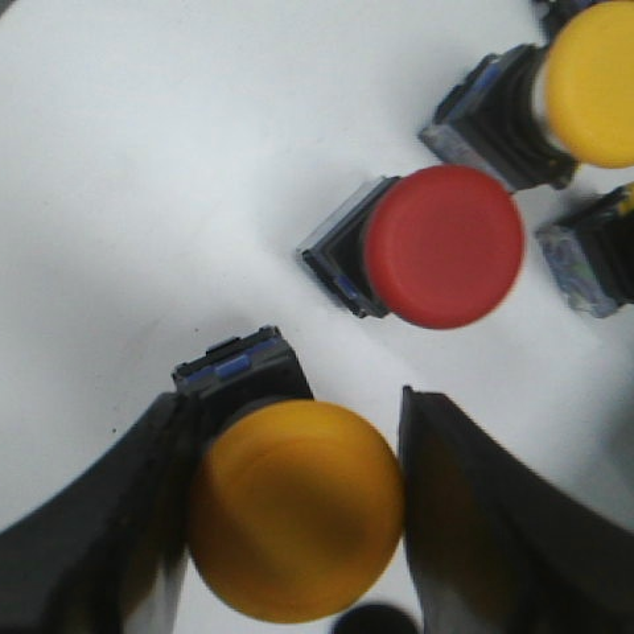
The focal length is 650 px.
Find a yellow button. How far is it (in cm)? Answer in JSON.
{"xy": [293, 522], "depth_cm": 10.5}
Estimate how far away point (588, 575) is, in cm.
6.4
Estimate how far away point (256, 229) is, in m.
0.21
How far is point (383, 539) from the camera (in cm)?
10.8
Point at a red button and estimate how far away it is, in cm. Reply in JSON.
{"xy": [444, 245], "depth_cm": 14.5}
